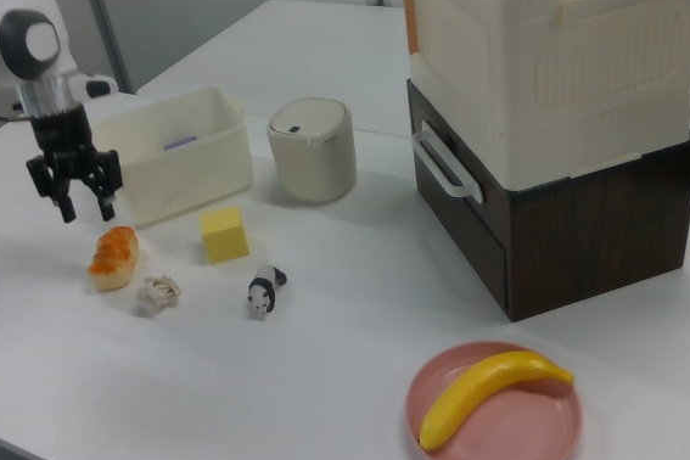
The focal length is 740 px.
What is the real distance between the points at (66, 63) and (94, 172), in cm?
16.8
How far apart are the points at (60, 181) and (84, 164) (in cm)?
5.3
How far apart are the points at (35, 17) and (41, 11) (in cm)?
3.8
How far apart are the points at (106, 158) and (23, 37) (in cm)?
21.3
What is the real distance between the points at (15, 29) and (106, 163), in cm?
23.0
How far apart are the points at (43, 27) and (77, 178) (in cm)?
23.7
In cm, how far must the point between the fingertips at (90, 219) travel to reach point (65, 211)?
3.9
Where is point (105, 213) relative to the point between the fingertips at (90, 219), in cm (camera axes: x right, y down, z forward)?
3.0, -1.1, -2.4
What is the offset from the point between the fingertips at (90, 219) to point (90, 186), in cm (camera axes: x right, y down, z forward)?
1.4, -5.0, -3.9
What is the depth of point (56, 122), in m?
1.029
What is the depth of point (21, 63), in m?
0.912
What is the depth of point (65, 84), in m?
1.020
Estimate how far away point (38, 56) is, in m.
0.931
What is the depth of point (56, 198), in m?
1.104
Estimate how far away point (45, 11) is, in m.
0.988
